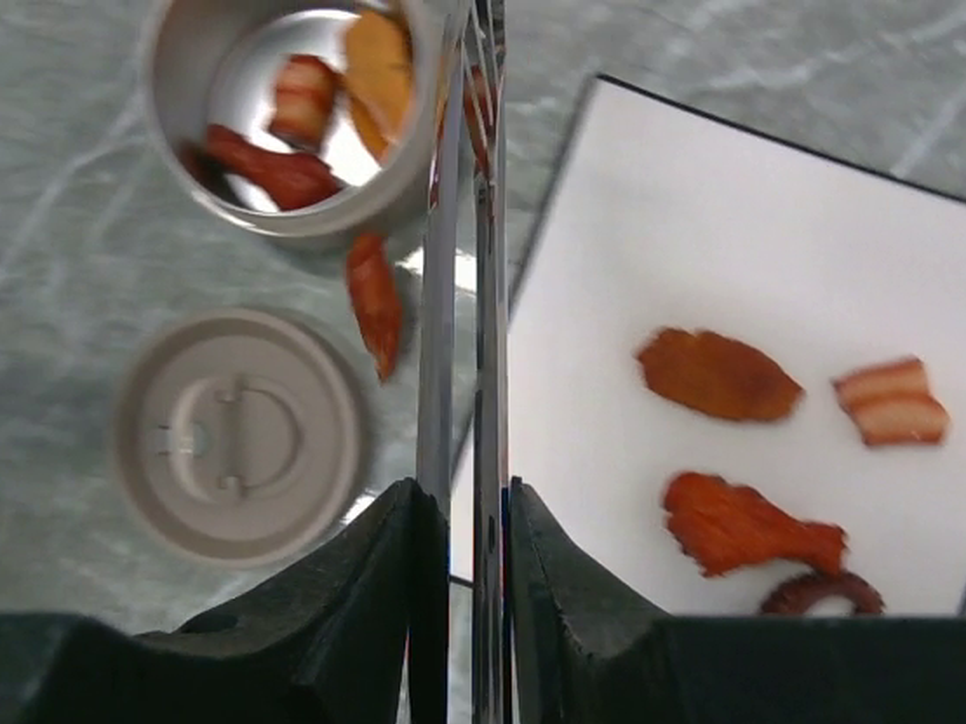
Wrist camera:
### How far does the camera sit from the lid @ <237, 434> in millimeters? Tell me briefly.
About 299 millimeters.

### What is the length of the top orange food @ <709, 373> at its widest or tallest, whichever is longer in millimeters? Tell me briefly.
around 66 millimeters

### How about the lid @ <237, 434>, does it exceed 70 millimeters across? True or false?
true

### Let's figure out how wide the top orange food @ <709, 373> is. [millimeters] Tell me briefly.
Approximately 31 millimeters.

